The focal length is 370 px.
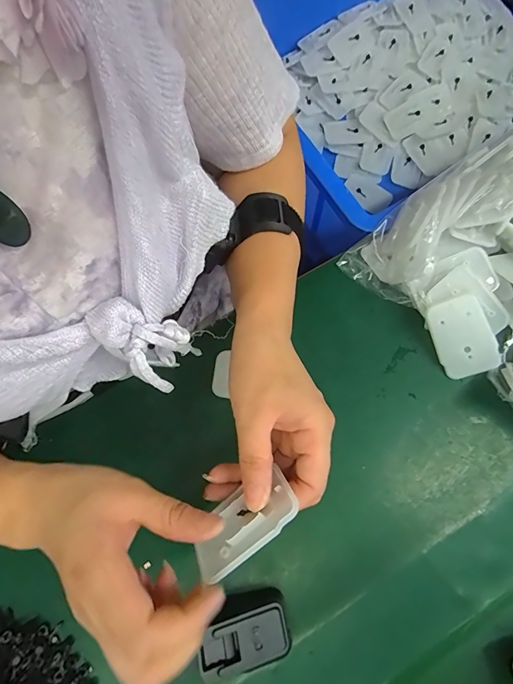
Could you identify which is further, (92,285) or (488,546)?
(488,546)

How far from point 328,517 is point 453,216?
10.86 inches

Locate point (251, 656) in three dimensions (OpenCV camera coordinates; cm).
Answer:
(-0.3, 20.7, 24.3)

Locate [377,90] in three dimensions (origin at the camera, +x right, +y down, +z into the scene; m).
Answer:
(0.173, -0.360, 0.528)

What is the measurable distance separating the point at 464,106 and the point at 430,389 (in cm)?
44.3

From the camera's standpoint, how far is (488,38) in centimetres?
54.6

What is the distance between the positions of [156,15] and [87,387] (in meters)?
0.22

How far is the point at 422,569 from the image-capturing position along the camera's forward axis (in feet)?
0.91

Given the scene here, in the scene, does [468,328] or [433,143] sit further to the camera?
[433,143]

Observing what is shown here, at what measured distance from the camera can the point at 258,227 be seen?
0.897 feet

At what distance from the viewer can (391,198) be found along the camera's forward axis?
0.52m

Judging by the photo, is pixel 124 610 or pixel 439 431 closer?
pixel 124 610

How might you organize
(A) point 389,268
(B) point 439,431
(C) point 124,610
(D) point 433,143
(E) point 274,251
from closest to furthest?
1. (C) point 124,610
2. (E) point 274,251
3. (B) point 439,431
4. (A) point 389,268
5. (D) point 433,143

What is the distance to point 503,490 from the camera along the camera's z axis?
0.29 m

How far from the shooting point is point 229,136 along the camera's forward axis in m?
0.26

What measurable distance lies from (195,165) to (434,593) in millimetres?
332

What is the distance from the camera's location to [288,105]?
0.28 meters

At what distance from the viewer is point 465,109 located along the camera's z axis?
516 mm

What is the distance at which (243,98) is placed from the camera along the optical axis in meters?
0.24

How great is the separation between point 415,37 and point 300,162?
41.5cm

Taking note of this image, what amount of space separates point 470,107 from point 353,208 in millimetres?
320

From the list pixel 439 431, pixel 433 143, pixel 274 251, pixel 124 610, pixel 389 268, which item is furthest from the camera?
pixel 433 143

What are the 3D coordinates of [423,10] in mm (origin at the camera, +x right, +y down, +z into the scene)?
(243, -481, 535)
